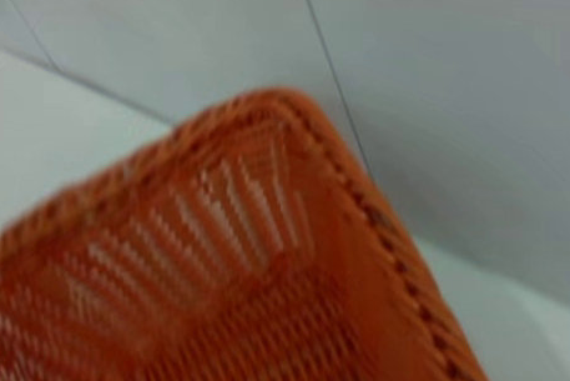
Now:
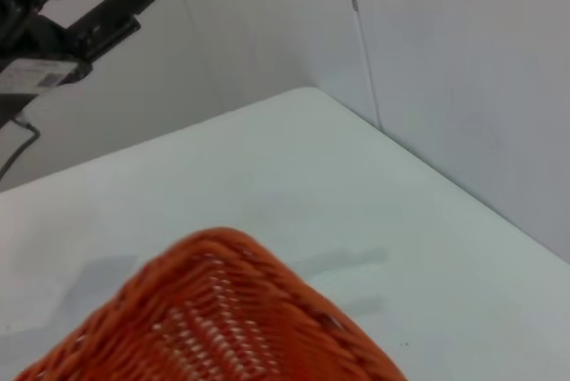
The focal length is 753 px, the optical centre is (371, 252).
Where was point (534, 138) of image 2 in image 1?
[189, 48]
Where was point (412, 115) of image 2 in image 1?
[76, 50]
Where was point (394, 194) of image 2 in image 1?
[83, 143]
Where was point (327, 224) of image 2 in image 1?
[13, 197]
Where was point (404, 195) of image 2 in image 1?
[94, 141]
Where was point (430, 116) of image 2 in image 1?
[93, 47]
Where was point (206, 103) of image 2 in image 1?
out of view
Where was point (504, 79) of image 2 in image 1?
out of view
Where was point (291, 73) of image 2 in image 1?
out of view
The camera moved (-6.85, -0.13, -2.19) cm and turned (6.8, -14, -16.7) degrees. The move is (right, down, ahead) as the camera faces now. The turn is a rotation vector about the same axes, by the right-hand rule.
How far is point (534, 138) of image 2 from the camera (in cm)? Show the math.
Same point in image 1: (189, 48)
Lens distortion: small
With the camera's turn undone = (189, 48) rotated by (-6.8, 14, 16.7) degrees = (427, 128)
Shift in x = 427 - 534 = -107 px
Pixels from centre = 427 - 371 = 56 px
Depth = (focal length * move right - pixels from centre * move ahead) / shift = (753 * (-6.85) - 56 * (-2.19)) / (-107) = (-5158.05 - (-122.64)) / (-107) = -5035.41 / (-107) = 47.1 cm
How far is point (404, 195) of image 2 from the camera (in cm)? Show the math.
Same point in image 1: (94, 141)
Lens distortion: small
With the camera's turn undone = (94, 141) rotated by (-6.8, 14, 16.7) degrees = (317, 190)
Shift in x = 317 - 404 = -87 px
Pixels from centre = 317 - 371 = -54 px
Depth = (focal length * move right - pixels from centre * move ahead) / shift = (753 * (-6.85) - (-54) * (-2.19)) / (-87) = (-5158.05 - 118.26) / (-87) = -5276.31 / (-87) = 60.6 cm
